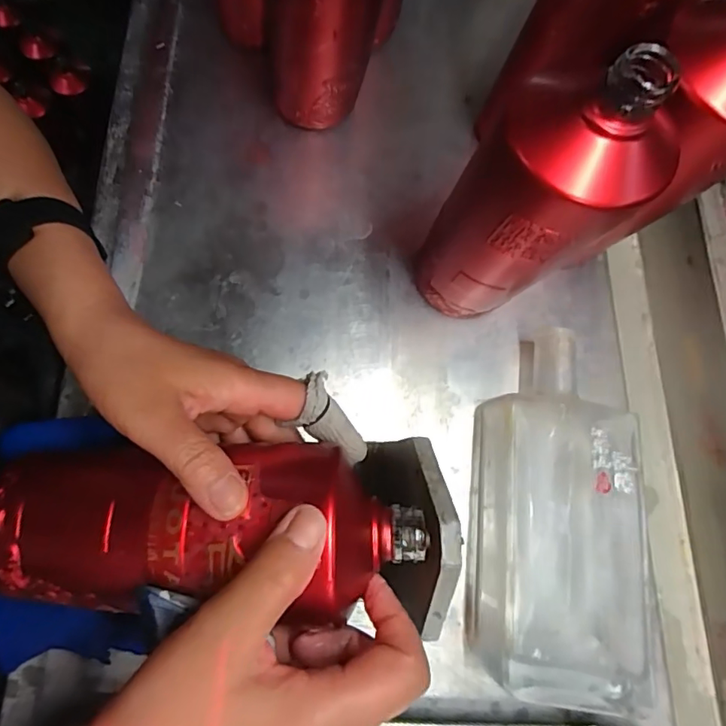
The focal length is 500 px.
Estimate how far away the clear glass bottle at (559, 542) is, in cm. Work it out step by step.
Edges: (559, 327), (559, 707)
True size ≈ 25.0 cm
Size in pixels = 707 - 327 = 380 px
Depth = focal length × true size / size in pixels = 500 × 25.0 / 380 = 32.9 cm
